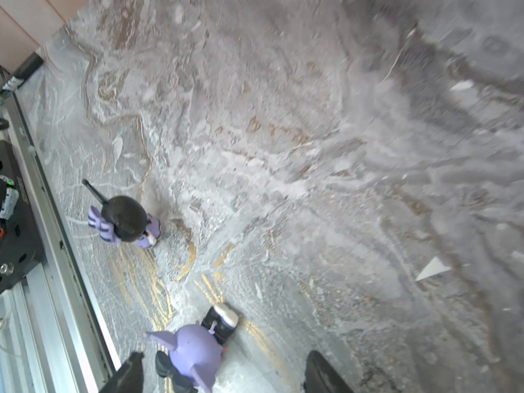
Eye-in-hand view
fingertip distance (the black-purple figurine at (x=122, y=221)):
5.0 in
